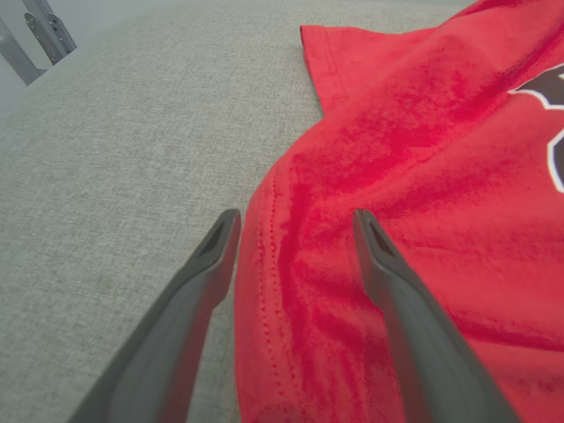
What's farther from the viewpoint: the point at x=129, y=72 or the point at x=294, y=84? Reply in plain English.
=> Between the point at x=129, y=72 and the point at x=294, y=84, the more distant from the lens is the point at x=129, y=72.
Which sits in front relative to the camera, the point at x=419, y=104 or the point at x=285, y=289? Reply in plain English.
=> Of the point at x=419, y=104 and the point at x=285, y=289, the one in front from the camera's view is the point at x=285, y=289.
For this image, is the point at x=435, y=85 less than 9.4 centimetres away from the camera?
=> Nope.
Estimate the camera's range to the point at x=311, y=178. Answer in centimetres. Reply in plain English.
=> The point at x=311, y=178 is at a depth of 12 centimetres.
